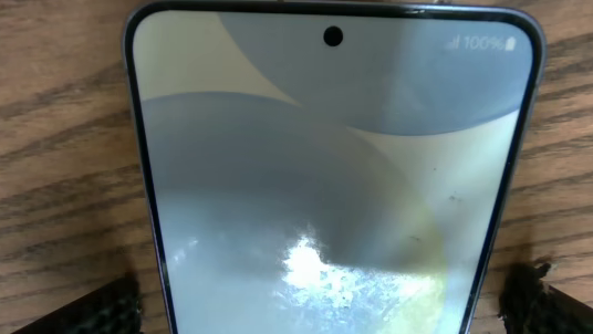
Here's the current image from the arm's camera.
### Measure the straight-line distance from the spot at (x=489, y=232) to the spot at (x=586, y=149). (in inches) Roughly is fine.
Around 1 in.

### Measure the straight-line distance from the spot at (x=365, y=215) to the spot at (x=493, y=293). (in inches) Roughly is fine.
Around 2 in.

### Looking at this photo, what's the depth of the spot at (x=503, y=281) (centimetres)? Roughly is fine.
Around 9 cm.

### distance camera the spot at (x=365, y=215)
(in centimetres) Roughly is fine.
Around 8 cm.

